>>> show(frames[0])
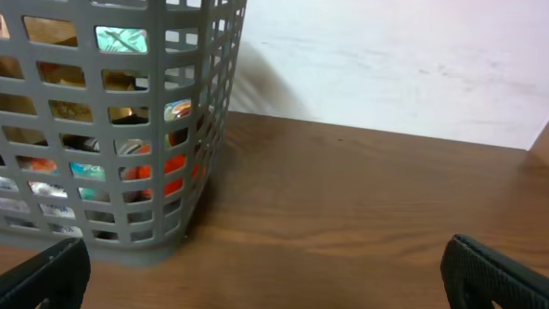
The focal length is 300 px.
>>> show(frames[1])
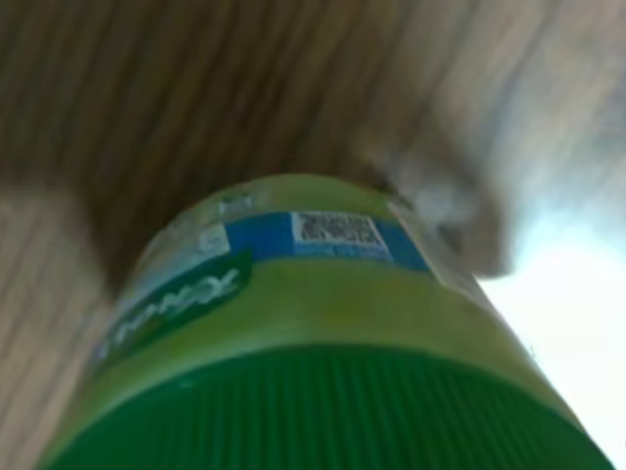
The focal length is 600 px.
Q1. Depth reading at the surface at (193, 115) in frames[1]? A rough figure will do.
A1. It's roughly 10 centimeters from the lens.

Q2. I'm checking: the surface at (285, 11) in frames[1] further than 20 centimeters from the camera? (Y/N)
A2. N.

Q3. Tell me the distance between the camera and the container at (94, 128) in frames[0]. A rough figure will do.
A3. 18 centimeters.

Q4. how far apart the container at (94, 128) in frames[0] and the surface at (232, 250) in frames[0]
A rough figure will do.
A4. I'd say 19 centimeters.

